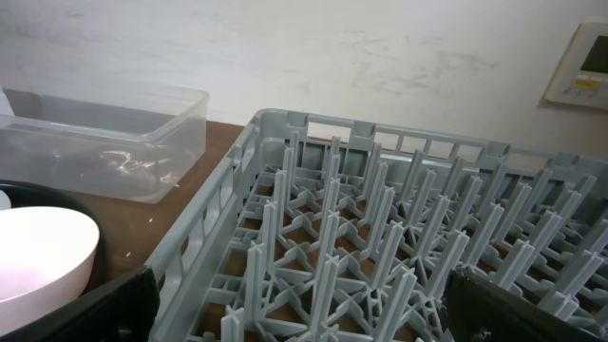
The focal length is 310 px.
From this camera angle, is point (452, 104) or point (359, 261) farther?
point (452, 104)

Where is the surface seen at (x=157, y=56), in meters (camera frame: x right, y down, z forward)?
(-0.280, -0.221, 0.595)

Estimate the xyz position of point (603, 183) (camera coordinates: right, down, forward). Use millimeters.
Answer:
(407, 18, 411)

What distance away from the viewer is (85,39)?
59.3 centimetres

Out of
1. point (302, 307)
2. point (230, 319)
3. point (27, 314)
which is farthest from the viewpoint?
point (302, 307)

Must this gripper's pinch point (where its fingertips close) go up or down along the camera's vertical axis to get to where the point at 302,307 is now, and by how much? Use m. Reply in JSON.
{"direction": "down", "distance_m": 0.086}

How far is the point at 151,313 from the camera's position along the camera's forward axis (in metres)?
0.09

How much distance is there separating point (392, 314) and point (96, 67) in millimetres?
696

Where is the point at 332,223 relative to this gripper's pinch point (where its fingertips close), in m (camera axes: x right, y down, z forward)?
(0.026, 0.009, 0.160)

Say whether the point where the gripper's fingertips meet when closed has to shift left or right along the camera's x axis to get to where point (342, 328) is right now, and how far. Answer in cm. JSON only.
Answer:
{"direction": "right", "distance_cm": 3.5}

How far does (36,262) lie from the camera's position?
28.1 centimetres

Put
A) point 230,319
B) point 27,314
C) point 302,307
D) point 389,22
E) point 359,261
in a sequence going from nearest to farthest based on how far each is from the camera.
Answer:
point 230,319 → point 27,314 → point 302,307 → point 359,261 → point 389,22

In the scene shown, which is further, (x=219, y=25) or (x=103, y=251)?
(x=219, y=25)

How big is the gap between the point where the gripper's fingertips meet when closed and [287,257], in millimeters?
222

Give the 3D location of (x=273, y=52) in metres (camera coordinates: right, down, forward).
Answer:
(-0.052, -0.218, 0.571)

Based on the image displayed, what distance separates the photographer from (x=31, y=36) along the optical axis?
23.66 inches

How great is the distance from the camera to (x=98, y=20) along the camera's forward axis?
0.57 metres

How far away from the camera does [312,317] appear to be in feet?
0.80

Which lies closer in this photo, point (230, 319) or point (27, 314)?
point (230, 319)

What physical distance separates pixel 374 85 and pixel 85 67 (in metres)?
0.58

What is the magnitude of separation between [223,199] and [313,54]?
0.37 meters

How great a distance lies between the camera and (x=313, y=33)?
1.803 feet

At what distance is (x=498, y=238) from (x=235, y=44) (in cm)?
52.3

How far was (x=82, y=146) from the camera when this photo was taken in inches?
13.52

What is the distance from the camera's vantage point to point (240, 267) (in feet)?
1.02

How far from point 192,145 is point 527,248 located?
1.322ft

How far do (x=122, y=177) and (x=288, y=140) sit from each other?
0.21m
